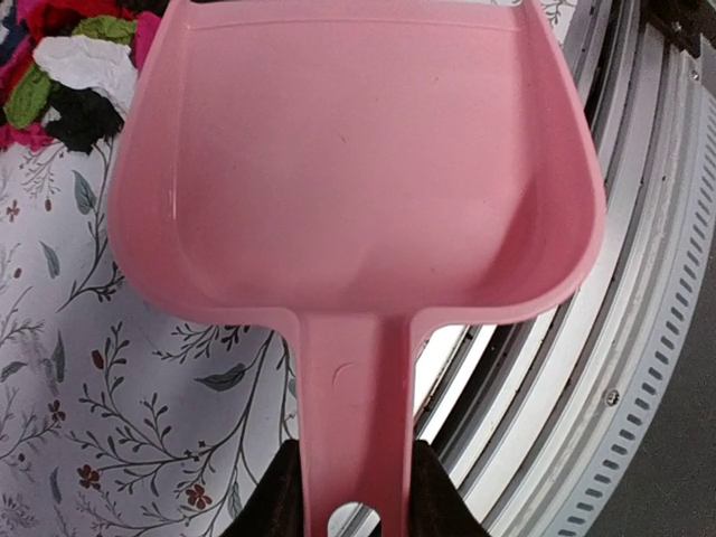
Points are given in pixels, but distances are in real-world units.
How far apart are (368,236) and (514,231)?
0.151 ft

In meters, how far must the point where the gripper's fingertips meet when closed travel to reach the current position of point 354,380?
0.029

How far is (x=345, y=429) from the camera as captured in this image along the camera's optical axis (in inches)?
3.11

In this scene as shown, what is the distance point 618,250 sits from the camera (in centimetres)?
19.6

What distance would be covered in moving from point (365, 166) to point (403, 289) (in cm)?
3.9

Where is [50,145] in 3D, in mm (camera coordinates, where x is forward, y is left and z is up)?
(183, 195, 75)

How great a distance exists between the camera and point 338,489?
3.02 inches

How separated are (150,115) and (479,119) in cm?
10.7

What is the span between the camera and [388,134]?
11.6 cm

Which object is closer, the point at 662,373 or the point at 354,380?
the point at 354,380

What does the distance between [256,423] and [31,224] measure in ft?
0.613

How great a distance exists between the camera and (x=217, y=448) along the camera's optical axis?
0.586ft

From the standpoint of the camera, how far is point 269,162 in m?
0.116

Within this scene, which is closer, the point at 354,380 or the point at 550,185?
the point at 354,380

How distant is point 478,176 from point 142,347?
0.181 meters

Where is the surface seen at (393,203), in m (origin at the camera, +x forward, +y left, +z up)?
(0.114, -0.012, 0.018)

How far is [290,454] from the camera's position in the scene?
82 millimetres

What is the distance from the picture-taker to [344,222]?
0.374ft

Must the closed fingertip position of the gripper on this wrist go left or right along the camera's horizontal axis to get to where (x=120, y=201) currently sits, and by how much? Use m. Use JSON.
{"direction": "left", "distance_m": 0.063}

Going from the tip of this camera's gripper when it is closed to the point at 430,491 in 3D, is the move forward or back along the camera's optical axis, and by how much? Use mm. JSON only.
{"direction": "back", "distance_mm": 25}

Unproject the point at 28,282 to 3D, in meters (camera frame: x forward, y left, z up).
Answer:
(0.178, 0.204, -0.012)

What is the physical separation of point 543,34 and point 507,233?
0.076 metres

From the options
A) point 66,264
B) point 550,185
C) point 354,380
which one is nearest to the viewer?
point 354,380

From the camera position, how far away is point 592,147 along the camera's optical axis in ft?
0.300

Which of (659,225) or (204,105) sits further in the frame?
(659,225)

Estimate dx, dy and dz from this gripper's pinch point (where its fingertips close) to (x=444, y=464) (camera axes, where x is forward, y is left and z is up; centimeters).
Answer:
(9.3, -4.9, -6.0)

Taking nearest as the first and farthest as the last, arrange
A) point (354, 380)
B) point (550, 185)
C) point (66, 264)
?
point (354, 380)
point (550, 185)
point (66, 264)
